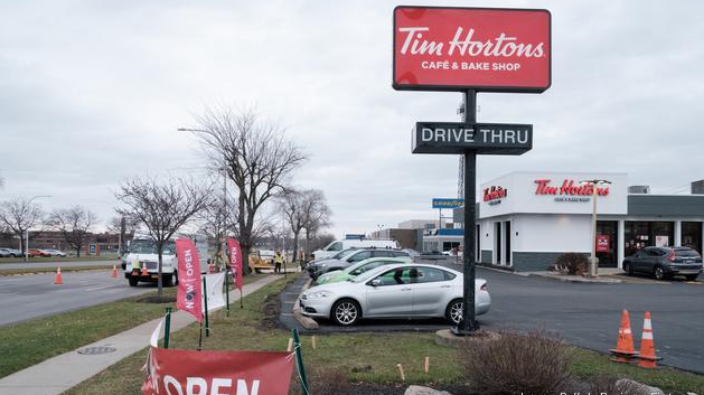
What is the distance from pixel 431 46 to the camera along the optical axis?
34.7 ft

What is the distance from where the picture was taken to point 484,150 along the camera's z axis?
10529mm

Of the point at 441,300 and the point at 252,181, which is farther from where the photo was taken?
the point at 252,181

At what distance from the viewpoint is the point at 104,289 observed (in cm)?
2362

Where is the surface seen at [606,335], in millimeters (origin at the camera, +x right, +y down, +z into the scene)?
(5067, 2745, 11583)

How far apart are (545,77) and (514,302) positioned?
9073 millimetres

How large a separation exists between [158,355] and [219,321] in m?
9.16

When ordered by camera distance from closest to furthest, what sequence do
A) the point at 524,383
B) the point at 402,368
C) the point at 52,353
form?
the point at 524,383 → the point at 402,368 → the point at 52,353

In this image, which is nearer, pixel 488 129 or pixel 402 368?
pixel 402 368

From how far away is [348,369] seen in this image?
7793 millimetres

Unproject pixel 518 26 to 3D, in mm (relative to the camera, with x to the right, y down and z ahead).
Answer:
(3067, -3150, 10667)

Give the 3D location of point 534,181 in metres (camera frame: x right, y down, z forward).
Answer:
(10.50, -0.90, 33.40)

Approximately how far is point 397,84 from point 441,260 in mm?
47644

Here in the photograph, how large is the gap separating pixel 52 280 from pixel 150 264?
687 centimetres

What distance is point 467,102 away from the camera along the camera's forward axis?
10.6m

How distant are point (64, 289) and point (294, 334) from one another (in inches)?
861

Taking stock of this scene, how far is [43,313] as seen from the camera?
15.3 meters

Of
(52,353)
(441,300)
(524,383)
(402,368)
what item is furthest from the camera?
(441,300)

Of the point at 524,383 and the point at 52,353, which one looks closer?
the point at 524,383

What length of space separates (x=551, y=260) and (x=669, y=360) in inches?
998

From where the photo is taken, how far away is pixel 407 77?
10.6 m

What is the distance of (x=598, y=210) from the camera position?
3336 cm

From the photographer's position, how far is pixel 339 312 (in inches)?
494
